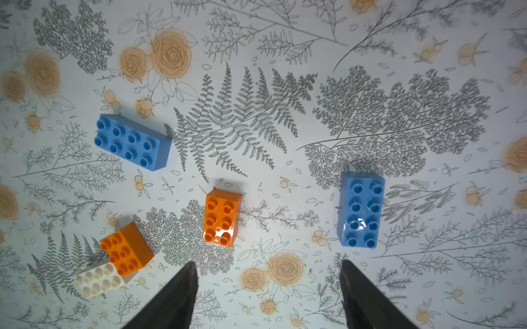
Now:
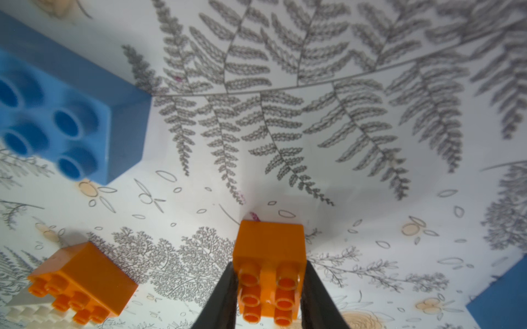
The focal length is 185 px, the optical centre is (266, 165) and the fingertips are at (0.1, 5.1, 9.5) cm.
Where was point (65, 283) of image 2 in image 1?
[119, 239]
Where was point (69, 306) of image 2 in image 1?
[116, 260]
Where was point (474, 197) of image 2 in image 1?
[300, 163]
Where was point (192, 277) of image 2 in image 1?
[186, 241]
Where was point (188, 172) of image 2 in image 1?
[185, 169]
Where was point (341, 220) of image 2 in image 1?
[253, 184]
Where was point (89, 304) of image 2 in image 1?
[128, 258]
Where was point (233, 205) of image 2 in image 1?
[205, 184]
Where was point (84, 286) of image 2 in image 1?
[128, 242]
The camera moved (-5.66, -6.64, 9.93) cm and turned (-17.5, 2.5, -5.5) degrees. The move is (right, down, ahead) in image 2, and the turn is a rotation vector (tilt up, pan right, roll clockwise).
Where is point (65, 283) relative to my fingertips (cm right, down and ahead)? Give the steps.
Match in image 1: (119, 239)
Lens distortion: small
Without the rotation = (119, 239) rotated by (17.5, -2.5, 5.5) degrees = (111, 166)
Shift in y = 166 - 283 = -117 px
Pixels from centre = 166 - 165 = 1 px
Depth = (focal length * move down - pixels from centre * move ahead) / shift = (185 * (-6.64) - 1 * 9.93) / (-117) = (-1228.4 - 9.93) / (-117) = -1238.33 / (-117) = 10.6 cm
Right of the camera: about -11.6 cm
Down from the camera: about 6.3 cm
From the fingertips = (right, down, depth) - fingertips = (-11.6, 6.3, 10.6) - (0.1, 5.1, 9.5) = (-11.7, 1.2, 1.1) cm
If I closed now, would that point be between the fingertips? no
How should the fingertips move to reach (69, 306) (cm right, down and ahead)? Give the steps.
Match in image 1: (116, 260)
Lens distortion: small
Without the rotation = (116, 260) rotated by (17.5, -2.5, 5.5) degrees = (111, 185)
Shift in y = 185 - 306 = -121 px
Pixels from centre = 185 - 165 = 20 px
Depth = (focal length * move down - pixels from centre * move ahead) / shift = (185 * (-6.64) - 20 * 9.93) / (-121) = (-1228.4 - 198.6) / (-121) = -1427 / (-121) = 11.8 cm
Right of the camera: about -12.6 cm
Down from the camera: about 8.4 cm
From the fingertips = (right, down, depth) - fingertips = (-12.6, 8.4, 11.8) - (0.1, 5.1, 9.5) = (-12.7, 3.3, 2.3) cm
If I closed now, would that point be between the fingertips? no
